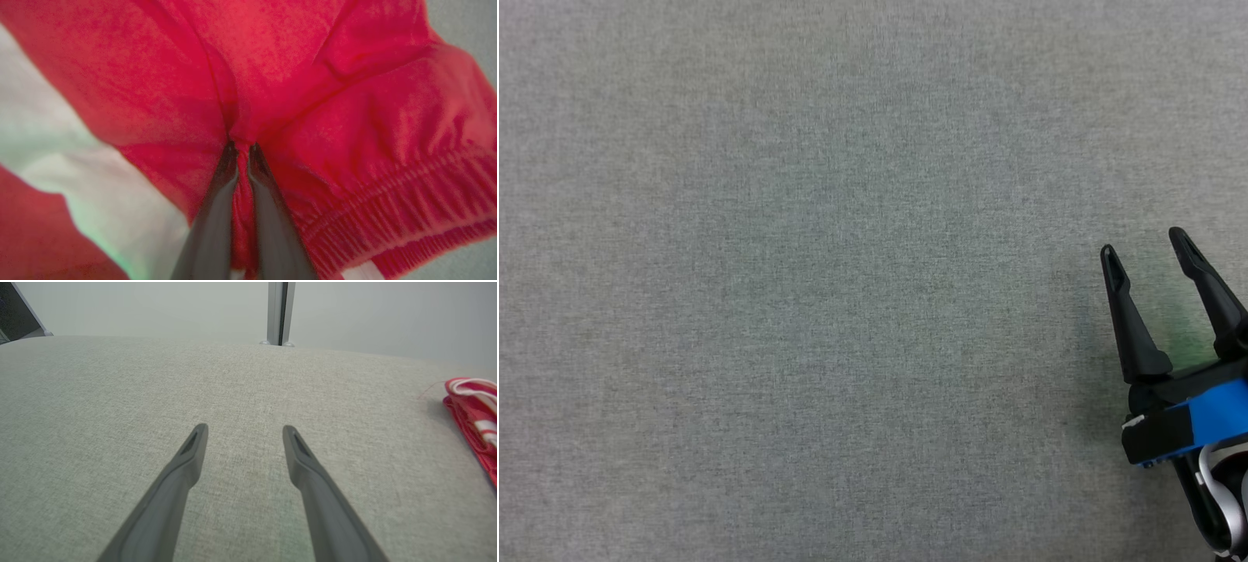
### Find the distance between the surface at (x=439, y=266) and the surface at (x=453, y=30). Round it.
16 centimetres

### What depth does the camera see the surface at (x=453, y=30) at? Round it.
12 centimetres

### Can you tell how far the surface at (x=441, y=262) is from the camera? Round it.
12 centimetres

### What's the distance to the surface at (x=439, y=266) from the camera position? Round it.
12 centimetres

